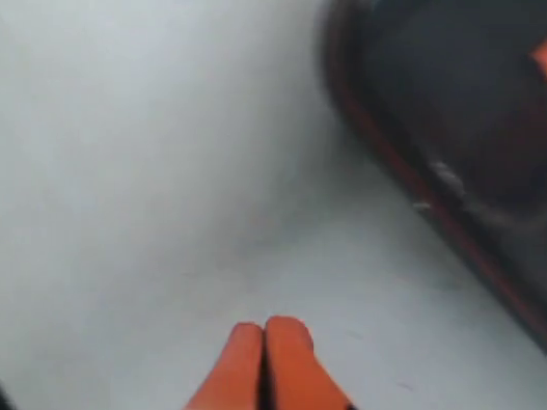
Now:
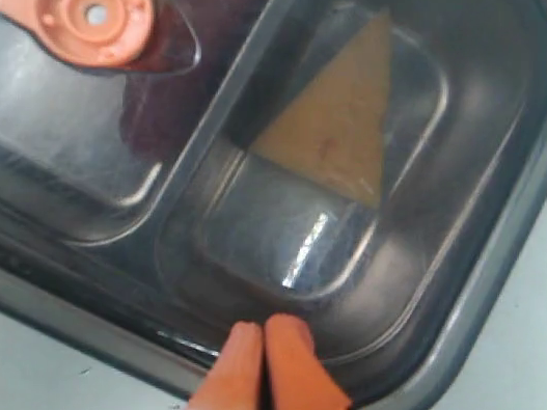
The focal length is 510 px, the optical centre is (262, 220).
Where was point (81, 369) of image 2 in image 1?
[389, 361]
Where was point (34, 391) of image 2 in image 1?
[350, 364]
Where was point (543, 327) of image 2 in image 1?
out of view
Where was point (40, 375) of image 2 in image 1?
[359, 354]
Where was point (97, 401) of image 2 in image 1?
[390, 389]
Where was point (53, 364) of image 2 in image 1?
[371, 350]
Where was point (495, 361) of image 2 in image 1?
out of view
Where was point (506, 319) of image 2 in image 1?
out of view
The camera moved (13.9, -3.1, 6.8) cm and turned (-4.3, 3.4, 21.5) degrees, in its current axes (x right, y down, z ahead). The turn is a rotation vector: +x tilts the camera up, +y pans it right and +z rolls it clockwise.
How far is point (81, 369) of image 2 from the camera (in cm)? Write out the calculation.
Same point in image 1: (389, 361)
Lens distortion: small
With the camera's turn undone = (389, 361) rotated by (4.3, -3.4, -21.5) degrees = (391, 271)
Shift in x = 391 − 81 = 310 px
Pixels from centre = 391 − 262 = 129 px
Depth = (focal length × move right − pixels from centre × move ahead) / shift = (510 × 13.9 − 129 × 6.8) / 310 = (7089 − 877.2) / 310 = 6211.8 / 310 = 20.0 cm
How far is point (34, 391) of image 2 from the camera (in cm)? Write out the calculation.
Same point in image 1: (350, 364)
Lens distortion: small
With the camera's turn undone = (350, 364) rotated by (4.3, -3.4, -21.5) degrees = (357, 288)
Shift in x = 357 − 34 = 323 px
Pixels from centre = 357 − 262 = 95 px
Depth = (focal length × move right − pixels from centre × move ahead) / shift = (510 × 13.9 − 95 × 6.8) / 323 = (7089 − 646) / 323 = 6443 / 323 = 19.9 cm
